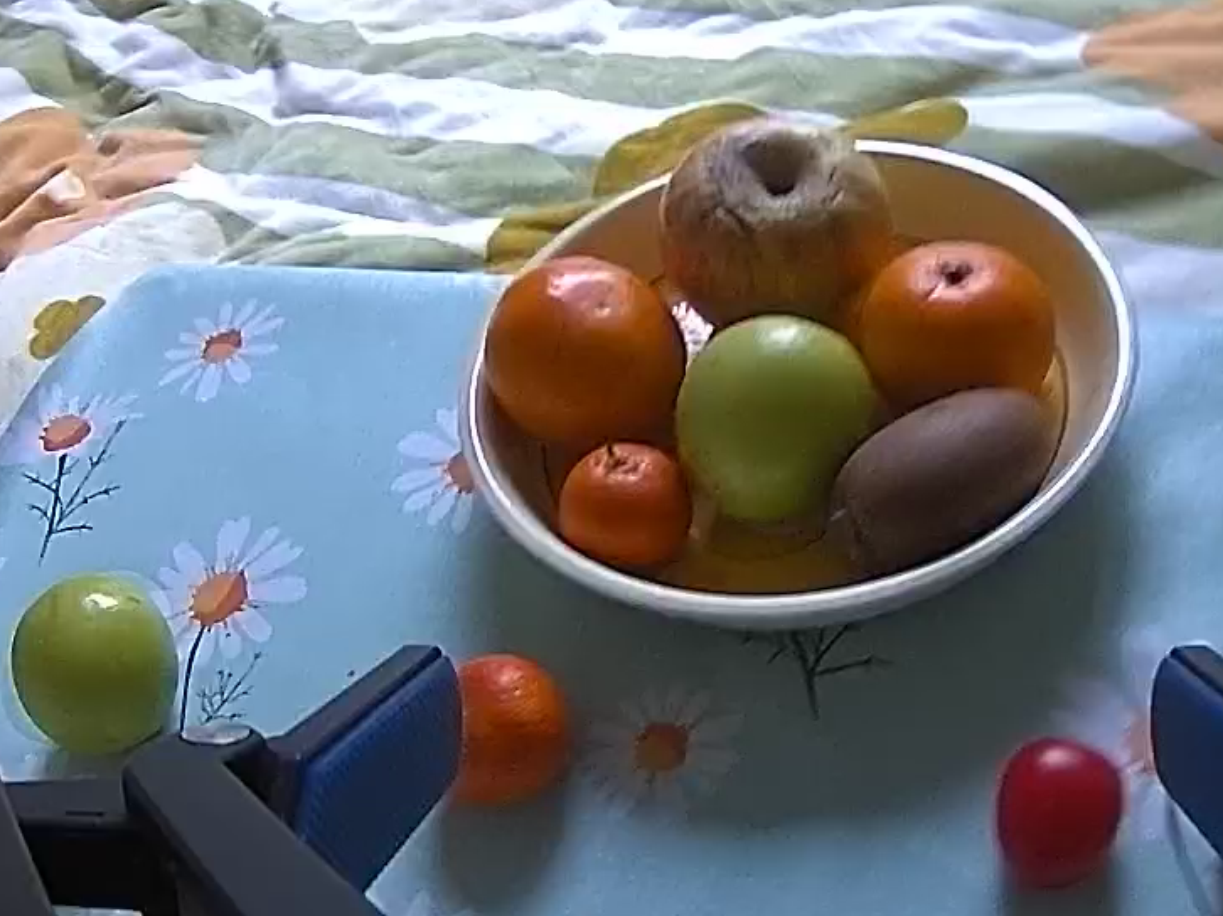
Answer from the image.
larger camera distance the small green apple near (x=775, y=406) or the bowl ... the bowl
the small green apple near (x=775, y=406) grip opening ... 0.049 m
